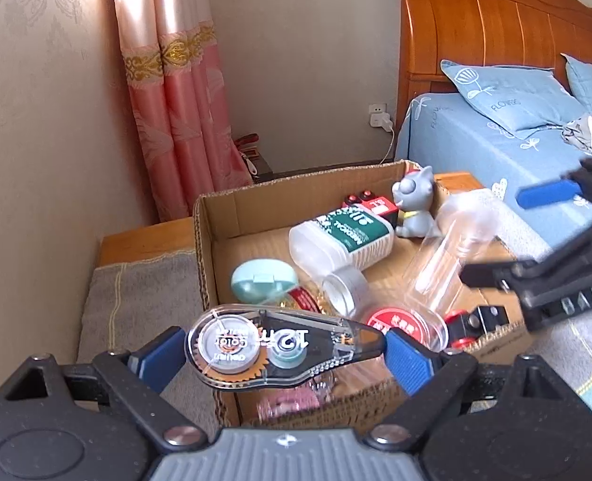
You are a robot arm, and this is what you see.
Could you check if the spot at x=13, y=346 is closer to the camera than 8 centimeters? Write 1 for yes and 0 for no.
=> 0
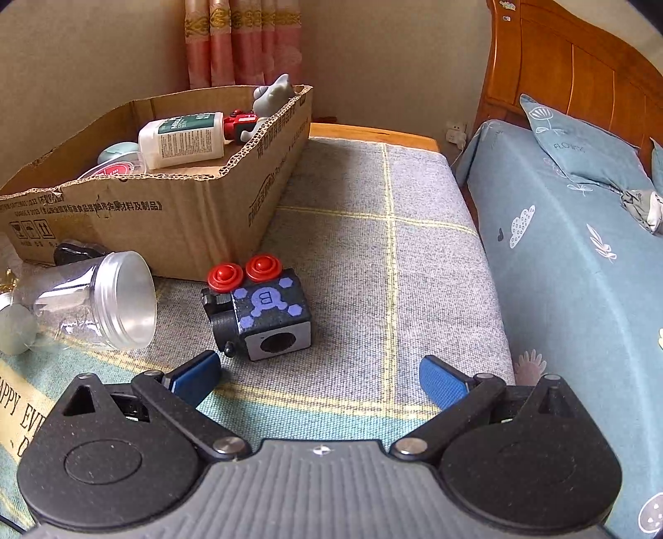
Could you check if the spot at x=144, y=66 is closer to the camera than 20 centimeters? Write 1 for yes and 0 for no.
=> 0
